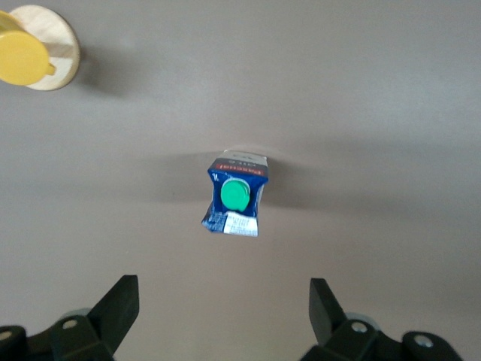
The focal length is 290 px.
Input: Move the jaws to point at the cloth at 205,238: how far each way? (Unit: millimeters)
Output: can't see any cloth
